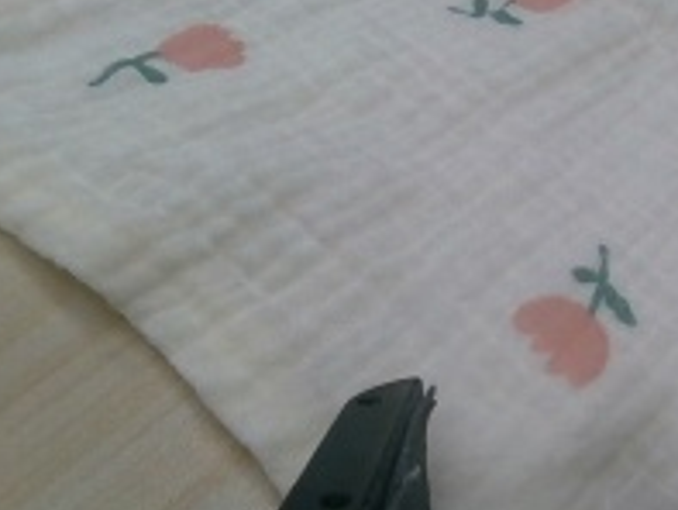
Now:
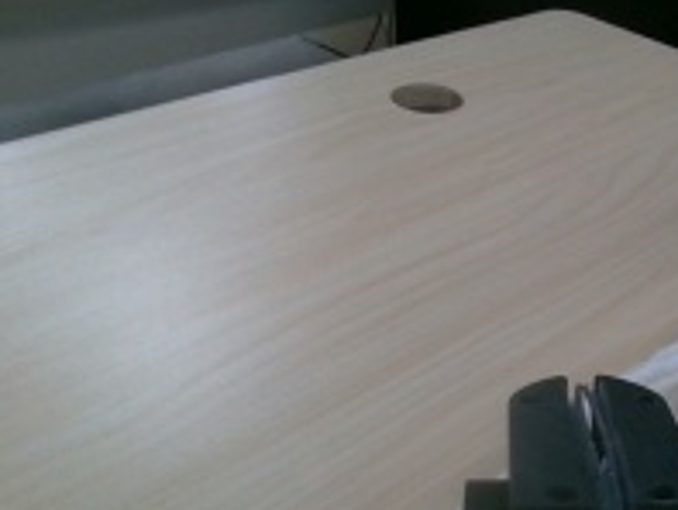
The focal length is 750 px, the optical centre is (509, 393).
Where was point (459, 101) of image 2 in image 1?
out of view
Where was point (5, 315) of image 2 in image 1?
out of view
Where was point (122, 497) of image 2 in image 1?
out of view
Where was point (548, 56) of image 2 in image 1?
out of view
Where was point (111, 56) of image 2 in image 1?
out of view
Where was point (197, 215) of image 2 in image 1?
out of view
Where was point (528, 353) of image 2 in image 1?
out of view
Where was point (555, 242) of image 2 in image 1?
out of view
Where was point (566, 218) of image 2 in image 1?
out of view
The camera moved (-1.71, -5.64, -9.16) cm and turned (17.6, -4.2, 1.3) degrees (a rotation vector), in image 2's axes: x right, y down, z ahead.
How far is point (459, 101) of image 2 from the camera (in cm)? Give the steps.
Same point in image 1: out of view, so can't triangulate
Depth: about 50.7 cm
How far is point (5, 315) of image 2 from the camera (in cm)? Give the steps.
Same point in image 1: out of view, so can't triangulate
Depth: about 30.8 cm
